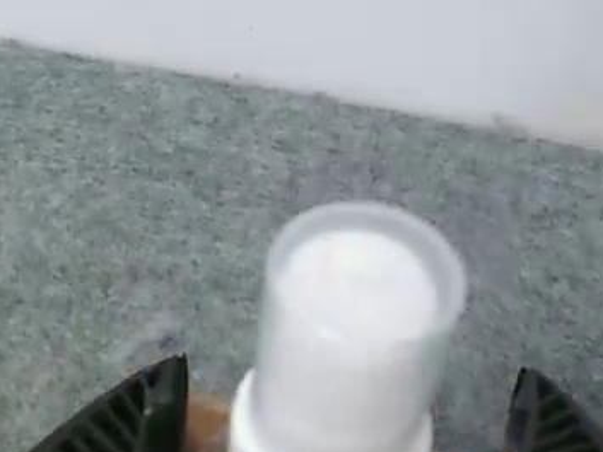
Of point <233, 301> and point <354, 92>, the camera is closer to point <233, 301>.
The distance from the camera to point <602, 81> is 331 millimeters.
distance from point <602, 81> to point <117, 45> is roughly 216 millimeters
Point <74, 101> appears at a camera distance of 337 millimeters.
The straight-line distance between point <484, 173> and point <354, 92> is 71 millimeters.
Measured from the camera, point <311, 145> is 335 millimeters away.
